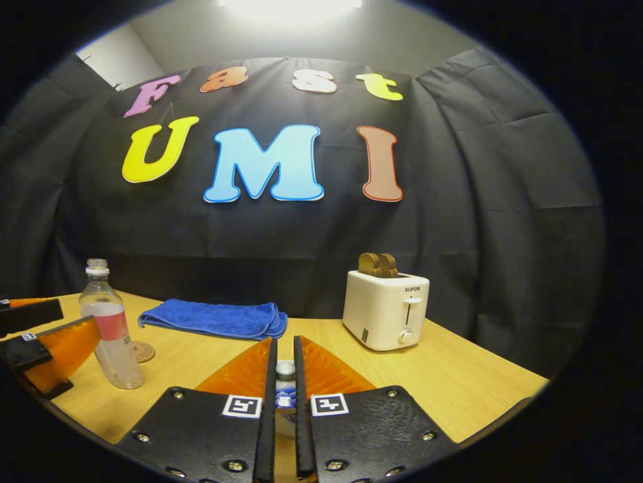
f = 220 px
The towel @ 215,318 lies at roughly 0.432 m from the camera.
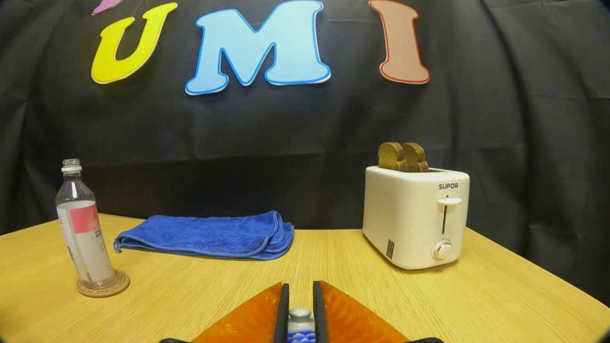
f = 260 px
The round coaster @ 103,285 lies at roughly 0.212 m from the camera.
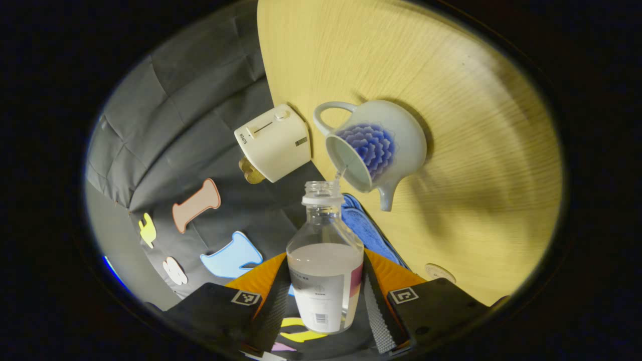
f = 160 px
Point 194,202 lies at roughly 0.540 m from the camera.
